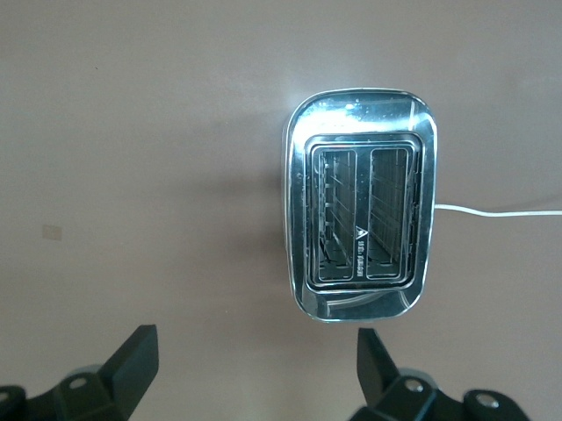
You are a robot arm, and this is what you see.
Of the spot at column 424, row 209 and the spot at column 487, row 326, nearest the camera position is the spot at column 424, row 209.
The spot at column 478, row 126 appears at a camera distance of fifty-two centimetres.
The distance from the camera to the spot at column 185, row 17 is forty-seven centimetres.
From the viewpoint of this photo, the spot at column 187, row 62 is forty-eight centimetres away.
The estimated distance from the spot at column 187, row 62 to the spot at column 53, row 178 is twenty-seven centimetres.
